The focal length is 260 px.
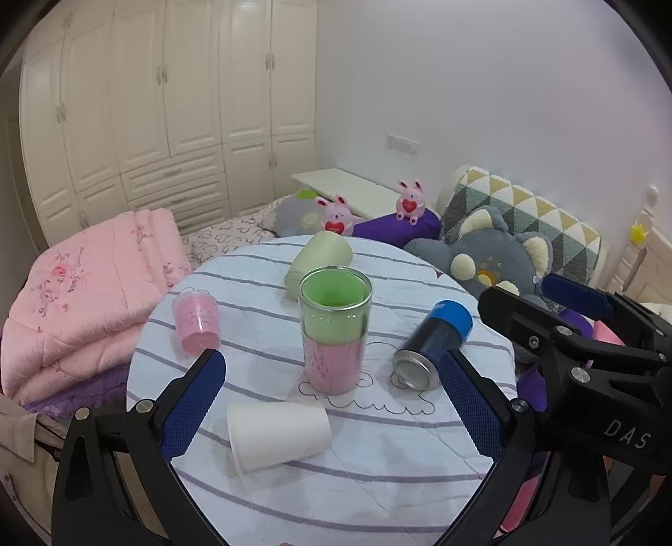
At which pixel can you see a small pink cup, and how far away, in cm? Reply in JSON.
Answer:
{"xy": [197, 321], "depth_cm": 28.6}

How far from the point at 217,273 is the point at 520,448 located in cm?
47.1

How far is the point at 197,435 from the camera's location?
0.704 ft

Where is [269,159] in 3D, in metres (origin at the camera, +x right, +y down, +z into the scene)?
(-0.480, -0.925, 1.865)

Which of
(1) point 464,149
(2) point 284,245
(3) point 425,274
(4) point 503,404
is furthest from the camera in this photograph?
(1) point 464,149

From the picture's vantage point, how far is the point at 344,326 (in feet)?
0.715

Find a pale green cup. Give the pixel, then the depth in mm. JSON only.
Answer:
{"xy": [318, 258], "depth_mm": 377}

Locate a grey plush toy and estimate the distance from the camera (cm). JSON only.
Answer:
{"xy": [496, 261], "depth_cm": 71.7}

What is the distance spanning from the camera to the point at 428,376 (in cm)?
24.8

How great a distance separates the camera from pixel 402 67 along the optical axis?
41.18 inches

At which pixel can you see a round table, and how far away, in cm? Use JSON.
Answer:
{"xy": [378, 482], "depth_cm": 18.9}

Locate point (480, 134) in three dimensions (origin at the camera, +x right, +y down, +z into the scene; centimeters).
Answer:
(68.2, -64.7, 90.3)

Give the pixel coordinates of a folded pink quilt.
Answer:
(84, 294)

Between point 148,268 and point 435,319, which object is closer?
point 435,319

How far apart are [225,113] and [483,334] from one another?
1939 mm

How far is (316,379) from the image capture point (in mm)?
263

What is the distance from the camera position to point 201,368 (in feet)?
0.289

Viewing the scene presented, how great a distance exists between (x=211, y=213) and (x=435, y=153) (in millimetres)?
1613

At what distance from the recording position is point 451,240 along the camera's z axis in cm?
88.8

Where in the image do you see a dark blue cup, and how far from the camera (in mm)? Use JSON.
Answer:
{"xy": [432, 344], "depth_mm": 260}

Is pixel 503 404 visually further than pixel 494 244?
No

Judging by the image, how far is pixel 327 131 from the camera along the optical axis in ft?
5.876

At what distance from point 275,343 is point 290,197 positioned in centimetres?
125.3
